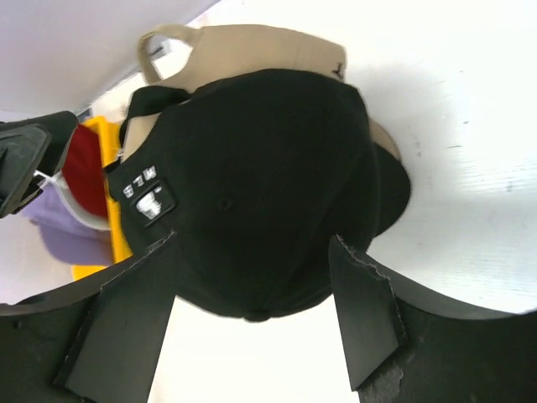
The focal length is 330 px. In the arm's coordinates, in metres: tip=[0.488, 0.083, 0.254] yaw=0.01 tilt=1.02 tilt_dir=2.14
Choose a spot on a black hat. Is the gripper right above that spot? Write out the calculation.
Black hat: at (263, 167)
Where the gripper would land: (306, 232)
Error right in the picture ≈ -0.017 m
Error up in the picture ≈ 0.035 m
Picture right, in the arm's axes = (cos(yaw), sin(yaw)) = (cos(0.01), sin(0.01)) = (1.000, 0.010)
Picture up, in the arm's axes = (-sin(yaw), cos(yaw)) = (-0.010, 1.000)
Move = error right × picture right + error up × picture up = -0.017 × (1.000, 0.010) + 0.035 × (-0.010, 1.000) = (-0.017, 0.035) m
Target = tip + move = (0.488, 0.083) + (-0.017, 0.035) = (0.471, 0.118) m
Distance to move = √((-0.017)² + 0.035²) = 0.039 m
Lined up (within 0.02 m)? 0.039 ≥ 0.02, so no
